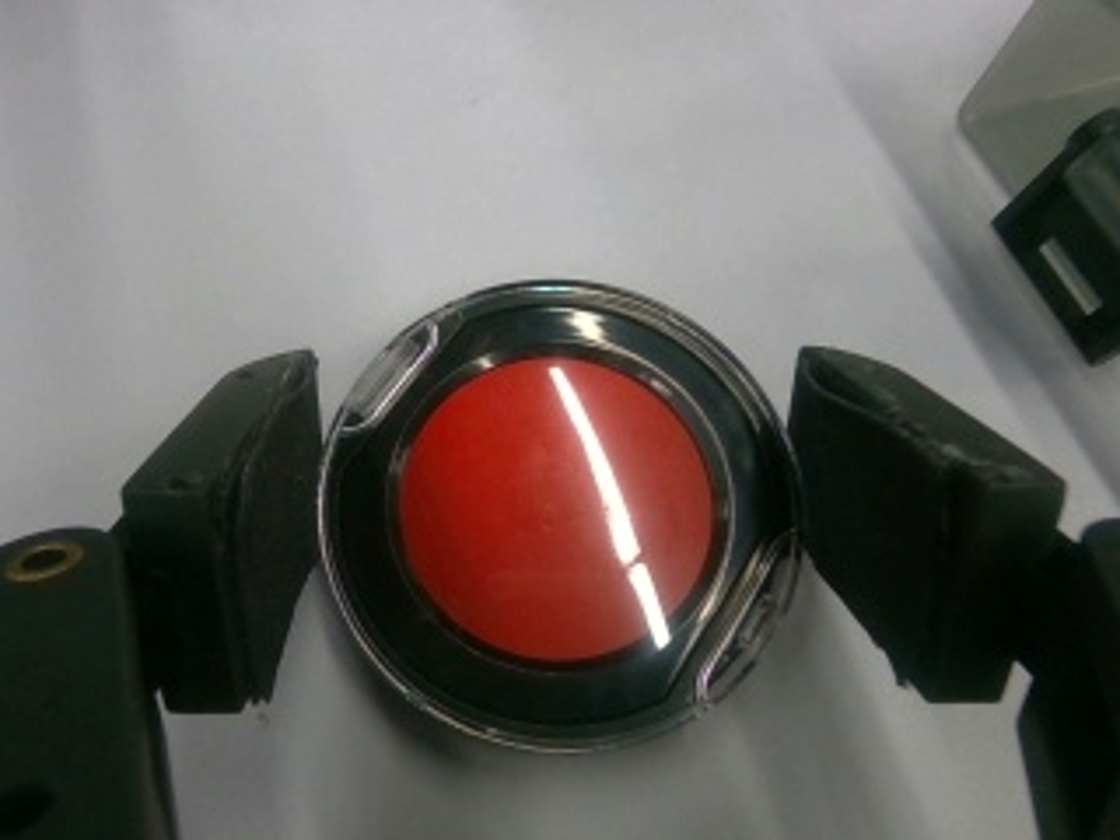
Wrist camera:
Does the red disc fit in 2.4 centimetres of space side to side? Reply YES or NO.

NO

